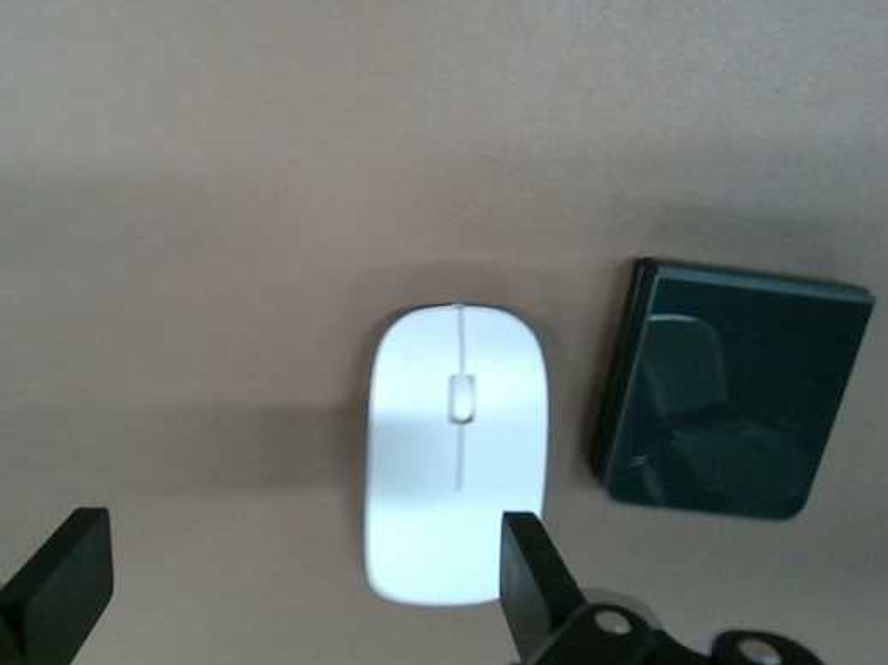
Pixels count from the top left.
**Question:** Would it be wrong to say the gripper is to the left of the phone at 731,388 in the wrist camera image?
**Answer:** no

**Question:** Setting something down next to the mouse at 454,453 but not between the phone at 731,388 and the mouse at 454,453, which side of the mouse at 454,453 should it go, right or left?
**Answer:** left

